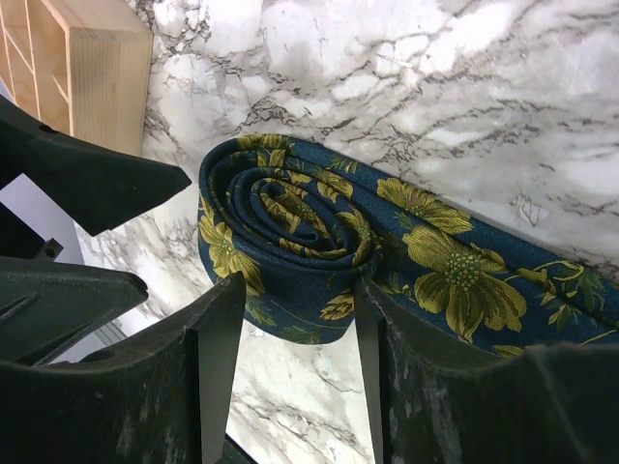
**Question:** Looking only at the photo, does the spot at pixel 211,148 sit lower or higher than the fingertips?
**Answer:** Higher

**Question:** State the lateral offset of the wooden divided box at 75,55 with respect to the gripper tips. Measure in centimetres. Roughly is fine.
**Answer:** Left 14 cm

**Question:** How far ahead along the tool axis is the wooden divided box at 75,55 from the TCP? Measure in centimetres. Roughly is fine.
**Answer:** 16 cm

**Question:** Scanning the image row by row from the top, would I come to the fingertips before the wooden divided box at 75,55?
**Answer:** No

